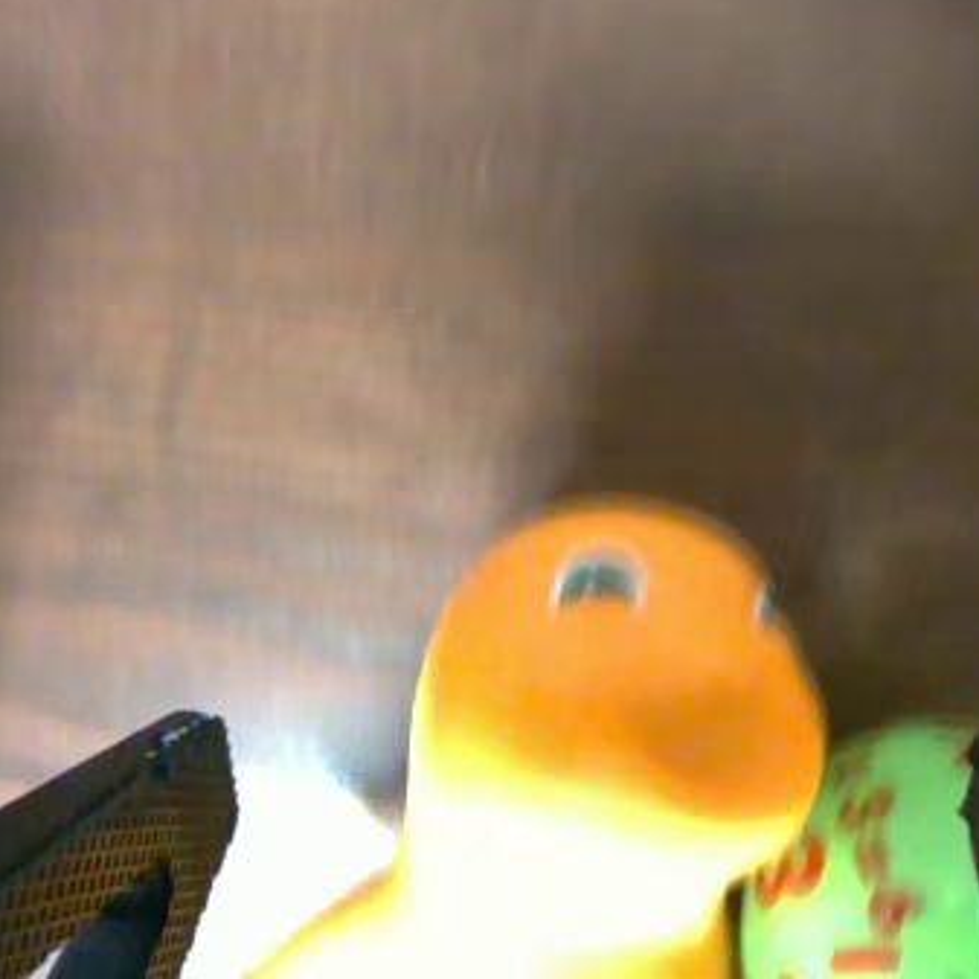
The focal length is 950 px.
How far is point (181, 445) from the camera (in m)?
0.191
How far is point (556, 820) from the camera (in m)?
0.122
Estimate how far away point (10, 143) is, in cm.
19.6
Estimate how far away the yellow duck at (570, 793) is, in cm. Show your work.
Physical span ≈ 5.0 cm
Edge pixels: (414, 712), (736, 879)
Apparent span = √((736 − 414)² + (879 − 712)²) = 363 px
Depth = focal length × physical span ÷ apparent span = 950 × 5.0 ÷ 363 = 13.1 cm
